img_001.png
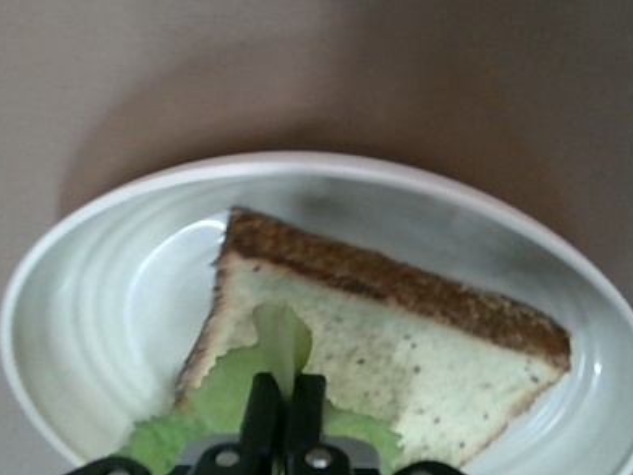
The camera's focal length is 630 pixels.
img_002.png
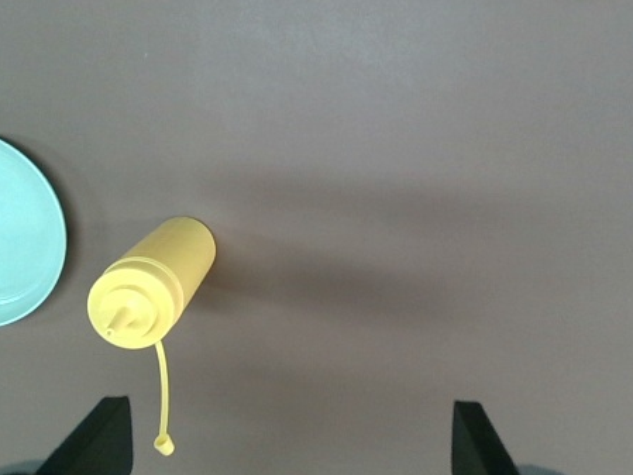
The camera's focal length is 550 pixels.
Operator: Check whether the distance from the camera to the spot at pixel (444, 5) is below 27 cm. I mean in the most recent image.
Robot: no
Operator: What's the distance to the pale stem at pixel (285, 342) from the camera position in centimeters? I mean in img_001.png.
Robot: 16.3
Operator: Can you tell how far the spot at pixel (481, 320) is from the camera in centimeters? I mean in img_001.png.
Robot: 18.0
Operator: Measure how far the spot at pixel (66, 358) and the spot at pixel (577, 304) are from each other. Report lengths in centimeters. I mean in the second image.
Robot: 53.1
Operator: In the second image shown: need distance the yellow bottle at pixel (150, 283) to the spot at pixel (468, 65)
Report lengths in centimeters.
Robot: 33.8
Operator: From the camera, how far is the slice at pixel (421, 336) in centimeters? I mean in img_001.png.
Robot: 18.4
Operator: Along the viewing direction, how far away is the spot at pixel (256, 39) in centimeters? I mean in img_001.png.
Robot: 14.7
